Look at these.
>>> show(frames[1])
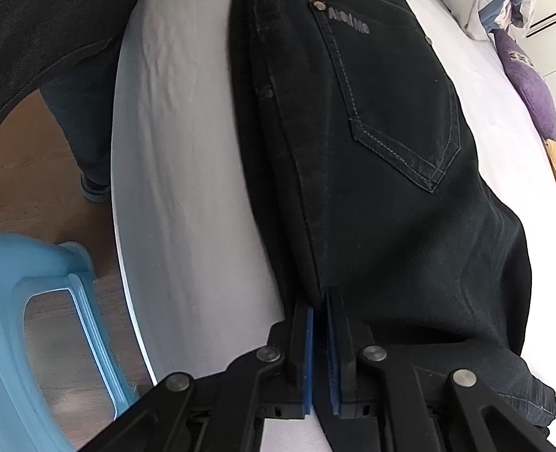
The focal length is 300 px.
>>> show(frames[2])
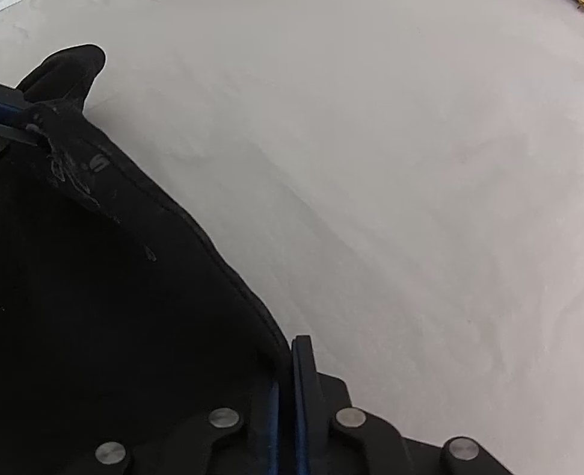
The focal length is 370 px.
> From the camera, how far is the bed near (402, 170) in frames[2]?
24.7cm
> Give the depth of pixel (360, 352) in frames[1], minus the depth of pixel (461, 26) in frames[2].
-26.8cm
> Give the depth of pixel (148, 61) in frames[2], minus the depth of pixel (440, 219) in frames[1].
13.3cm
